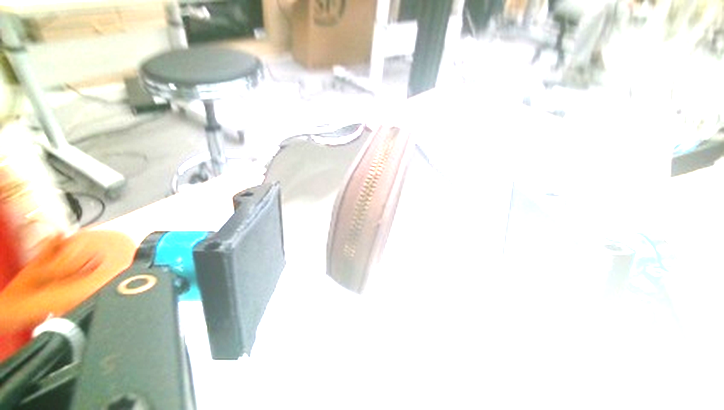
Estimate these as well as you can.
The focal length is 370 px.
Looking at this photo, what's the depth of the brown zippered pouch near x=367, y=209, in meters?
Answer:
0.18
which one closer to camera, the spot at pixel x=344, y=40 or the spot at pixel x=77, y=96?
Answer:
spot at pixel x=77, y=96
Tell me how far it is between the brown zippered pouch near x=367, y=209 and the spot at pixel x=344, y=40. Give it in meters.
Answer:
2.42
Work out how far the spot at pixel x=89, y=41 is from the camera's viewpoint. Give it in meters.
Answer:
1.31
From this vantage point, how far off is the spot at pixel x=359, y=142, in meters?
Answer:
0.23
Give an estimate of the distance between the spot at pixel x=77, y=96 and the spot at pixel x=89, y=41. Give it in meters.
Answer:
0.66
